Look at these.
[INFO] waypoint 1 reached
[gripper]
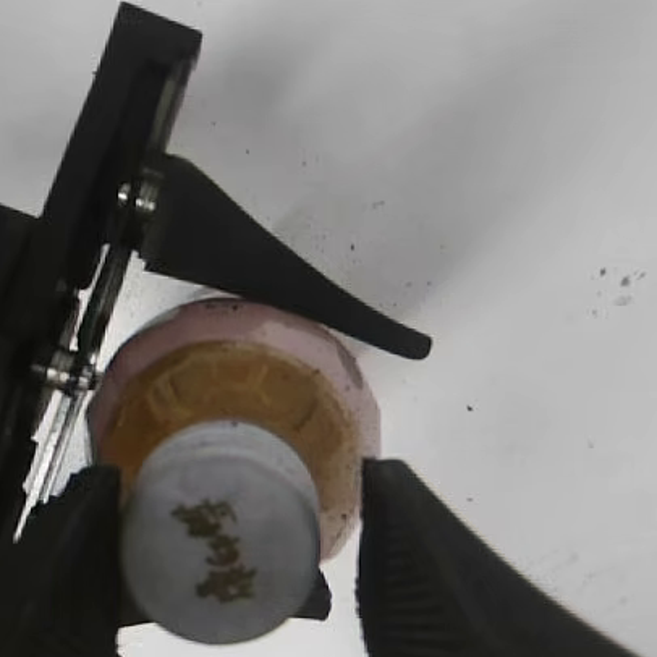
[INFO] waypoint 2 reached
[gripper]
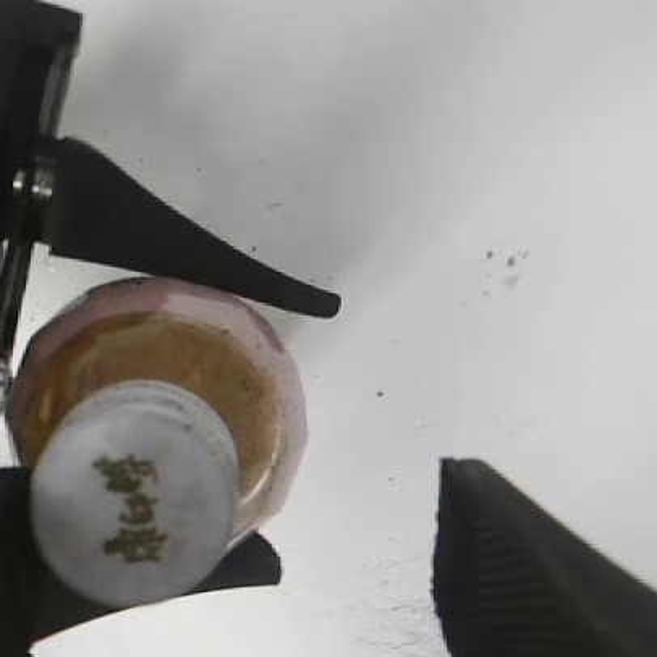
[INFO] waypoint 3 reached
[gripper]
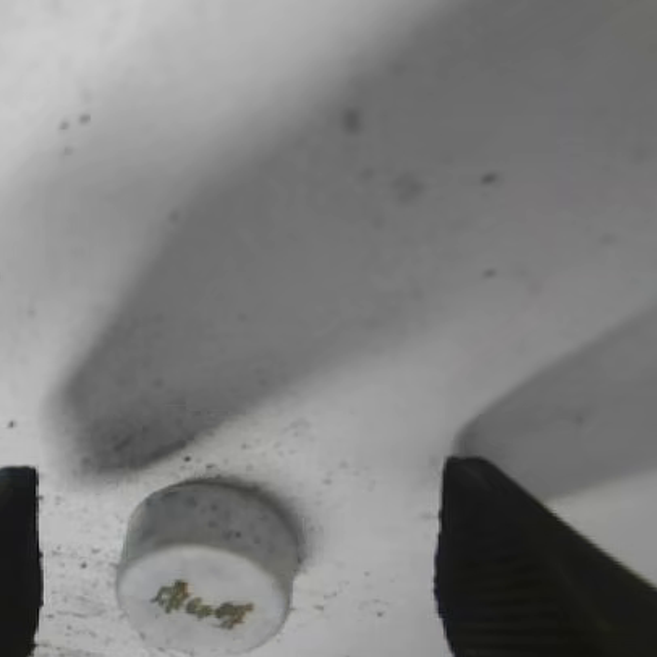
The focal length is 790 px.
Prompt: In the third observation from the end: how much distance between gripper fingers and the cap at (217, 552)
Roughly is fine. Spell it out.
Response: one centimetre

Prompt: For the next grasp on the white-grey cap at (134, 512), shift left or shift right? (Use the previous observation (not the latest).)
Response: left

